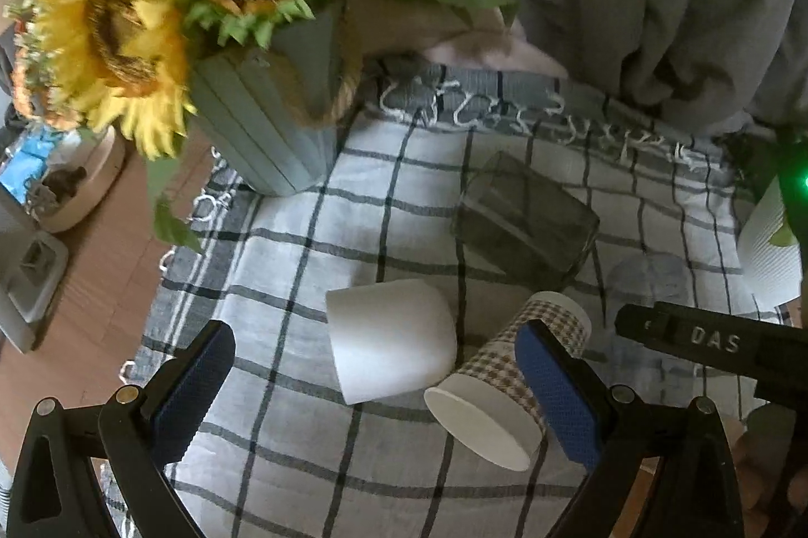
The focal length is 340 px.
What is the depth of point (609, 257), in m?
0.236
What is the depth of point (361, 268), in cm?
25.1
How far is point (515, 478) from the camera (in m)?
0.157
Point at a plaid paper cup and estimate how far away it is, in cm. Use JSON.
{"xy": [484, 403], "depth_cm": 13.3}
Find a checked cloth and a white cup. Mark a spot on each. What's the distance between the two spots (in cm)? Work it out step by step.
Checked cloth: at (293, 479), depth: about 16.9 cm
White cup: at (392, 333), depth: about 16.4 cm
Offset across the image: about 12.3 cm
Depth offset = 16.9 - 16.4 = 0.5 cm
Total distance = sqrt(offset across the image^2 + depth offset^2) = sqrt(12.3^2 + 0.5^2) = 12.3 cm
